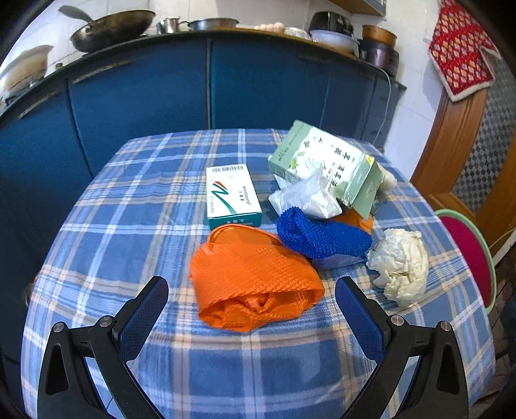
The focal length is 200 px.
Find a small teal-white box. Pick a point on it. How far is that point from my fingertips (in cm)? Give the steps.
Where the fingertips would meet: pixel (253, 272), depth ~ 13.1 cm
Small teal-white box: pixel (232, 199), depth ~ 18.9 cm
Forward = object depth - fingertip depth = 18.9 - 13.1 = 5.8 cm
Right of the fingertips ~ -2.0 cm
Down from the fingertips ~ -5.4 cm
Straight-line distance = sqrt(forward**2 + right**2 + down**2) = sqrt(5.8**2 + (-2.0)**2 + (-5.4)**2) = 8.2 cm
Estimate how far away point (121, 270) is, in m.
0.148
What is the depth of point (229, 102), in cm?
50.7
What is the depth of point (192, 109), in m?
0.469
